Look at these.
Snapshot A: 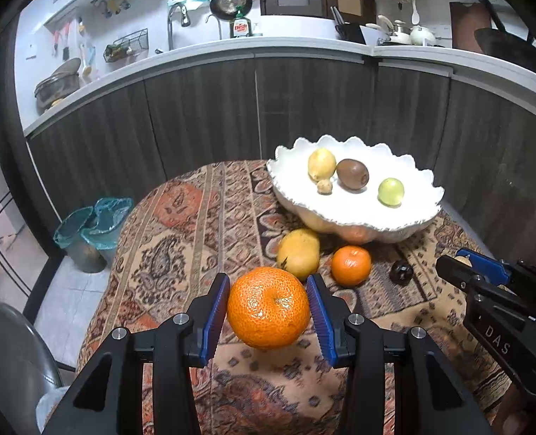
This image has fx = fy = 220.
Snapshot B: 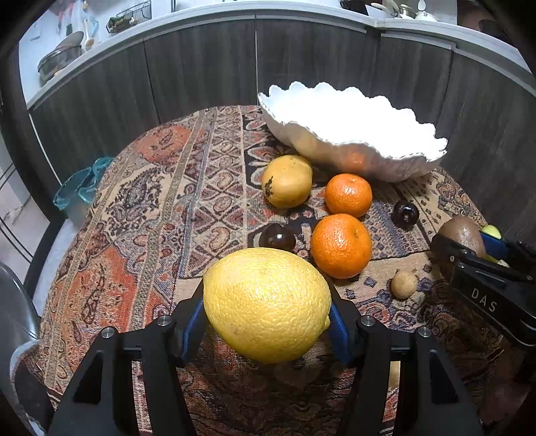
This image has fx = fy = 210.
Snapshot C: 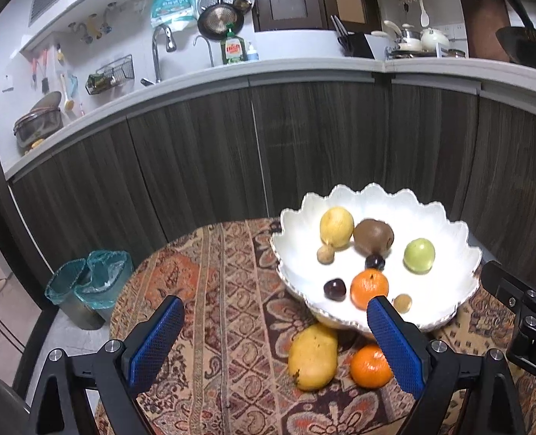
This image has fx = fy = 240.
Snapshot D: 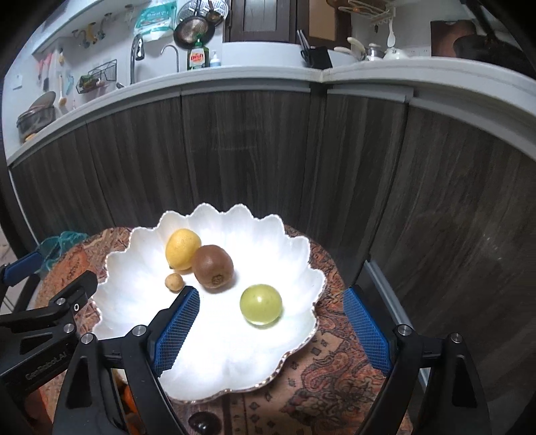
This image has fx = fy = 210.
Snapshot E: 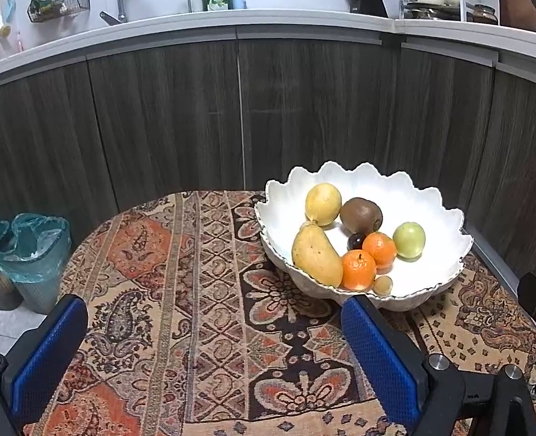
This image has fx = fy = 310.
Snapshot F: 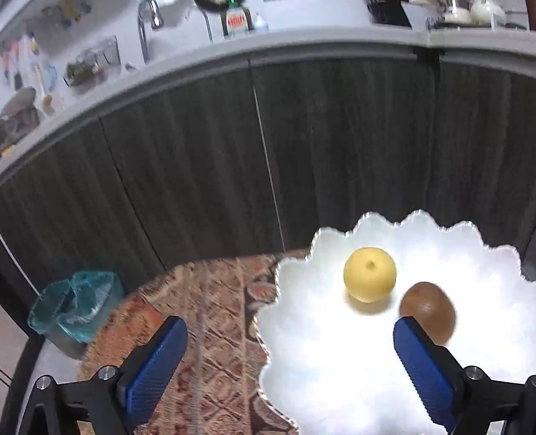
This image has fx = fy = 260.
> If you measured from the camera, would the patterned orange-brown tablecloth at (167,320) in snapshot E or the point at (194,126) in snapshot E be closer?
The patterned orange-brown tablecloth at (167,320) in snapshot E
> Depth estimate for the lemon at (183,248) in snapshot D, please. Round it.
27 centimeters
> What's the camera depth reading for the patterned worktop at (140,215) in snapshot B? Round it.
19 centimeters
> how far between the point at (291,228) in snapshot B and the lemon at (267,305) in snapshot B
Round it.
11 centimeters
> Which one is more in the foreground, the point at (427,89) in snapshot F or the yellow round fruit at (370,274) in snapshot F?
The yellow round fruit at (370,274) in snapshot F
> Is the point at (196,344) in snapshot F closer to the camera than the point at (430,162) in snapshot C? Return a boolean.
True
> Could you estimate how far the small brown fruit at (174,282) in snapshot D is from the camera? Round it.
25 centimeters
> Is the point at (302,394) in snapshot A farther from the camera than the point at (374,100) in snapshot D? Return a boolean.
False
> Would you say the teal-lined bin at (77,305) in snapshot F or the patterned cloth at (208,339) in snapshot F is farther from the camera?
The teal-lined bin
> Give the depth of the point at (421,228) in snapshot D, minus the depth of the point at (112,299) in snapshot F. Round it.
-49 centimeters
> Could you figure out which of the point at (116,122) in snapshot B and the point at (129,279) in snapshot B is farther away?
The point at (116,122) in snapshot B
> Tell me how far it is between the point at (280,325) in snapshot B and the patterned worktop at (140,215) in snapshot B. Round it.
19 centimeters
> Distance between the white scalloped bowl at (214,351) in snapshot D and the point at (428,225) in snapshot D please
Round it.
33 centimeters
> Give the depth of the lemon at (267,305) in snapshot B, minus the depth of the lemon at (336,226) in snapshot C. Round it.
-25 centimeters
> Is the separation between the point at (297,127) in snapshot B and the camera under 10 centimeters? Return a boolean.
False
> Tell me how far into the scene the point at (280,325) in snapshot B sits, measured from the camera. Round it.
7 centimeters
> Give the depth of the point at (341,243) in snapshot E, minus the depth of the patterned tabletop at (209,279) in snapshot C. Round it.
8 centimeters
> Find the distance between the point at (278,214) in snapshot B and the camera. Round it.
19 centimeters
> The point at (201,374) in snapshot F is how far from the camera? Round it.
23 centimeters
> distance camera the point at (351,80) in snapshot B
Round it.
58 centimeters
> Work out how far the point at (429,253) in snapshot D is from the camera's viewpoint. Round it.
23 centimeters
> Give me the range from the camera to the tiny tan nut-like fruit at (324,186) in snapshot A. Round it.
34 centimeters
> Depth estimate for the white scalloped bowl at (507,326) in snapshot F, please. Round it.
16 centimeters
